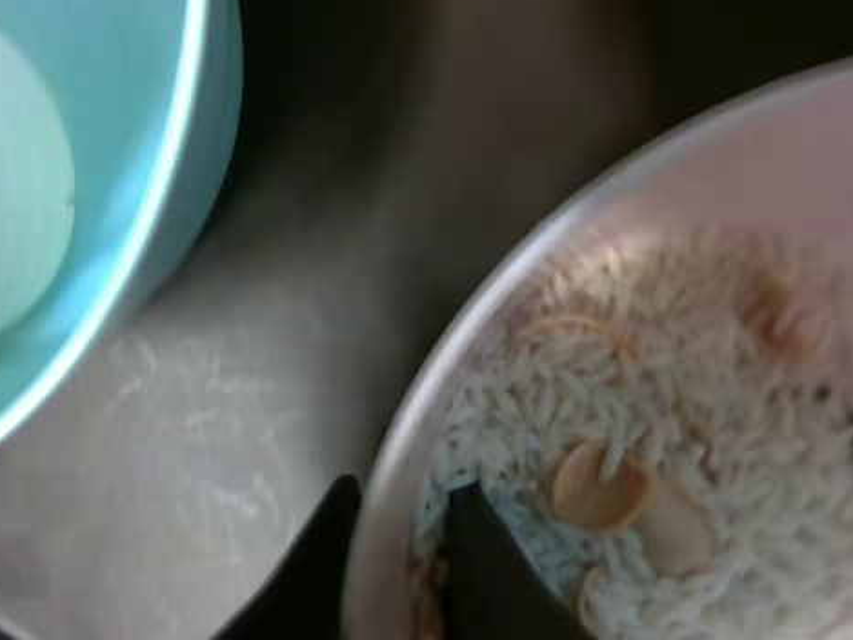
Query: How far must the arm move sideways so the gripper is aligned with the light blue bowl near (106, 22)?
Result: Should be 48 mm left.
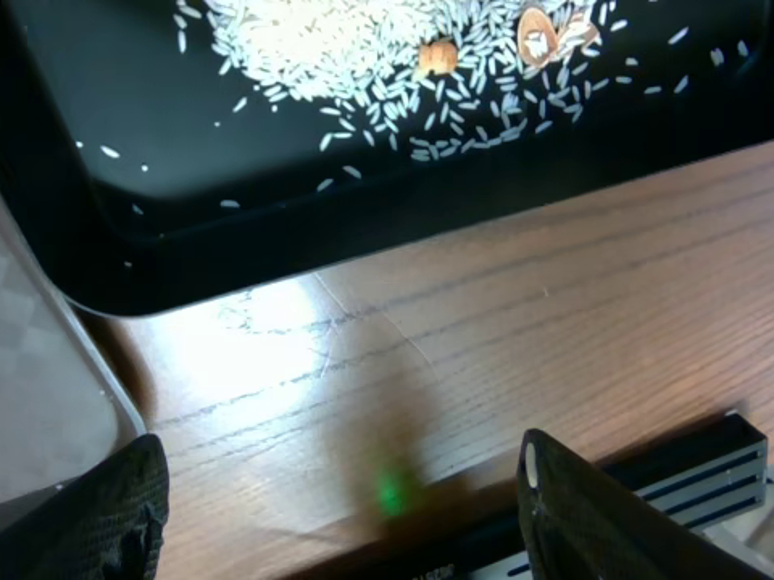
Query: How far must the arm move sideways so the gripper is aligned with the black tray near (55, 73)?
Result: Should be 87 mm left.
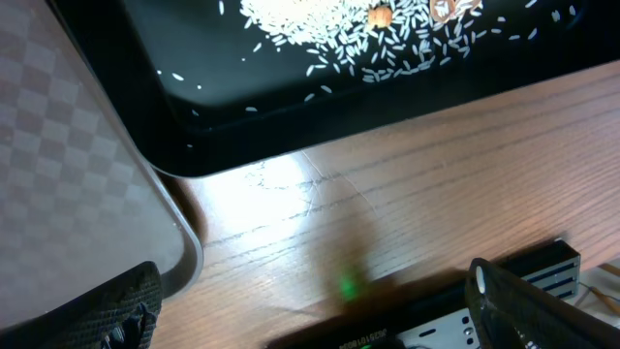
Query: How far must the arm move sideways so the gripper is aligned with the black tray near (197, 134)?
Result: Should be 66 mm left.
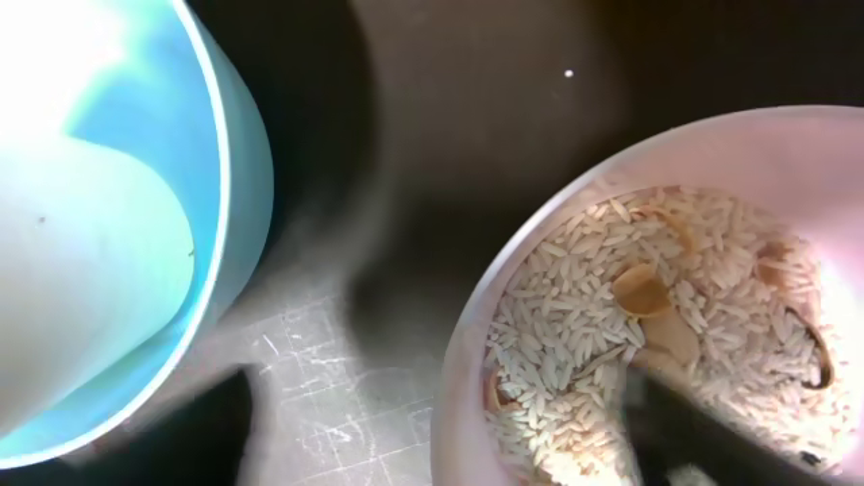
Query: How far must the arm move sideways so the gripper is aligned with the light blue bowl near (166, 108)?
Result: Should be 76 mm left.
